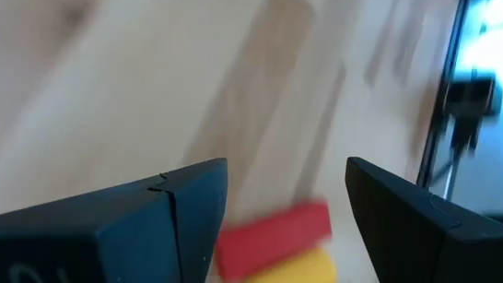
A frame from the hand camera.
Question: What's the vertical misalignment between the gripper heading and the yellow block, seen in the wrist cam in centimetres?
Answer: down 11.0

Question: For alignment with the yellow block, what lateral step should the arm take in centimetres?
Answer: right 2.3

Question: How far off is the yellow block from whoever took this picture in centimetres?
Answer: 20.4

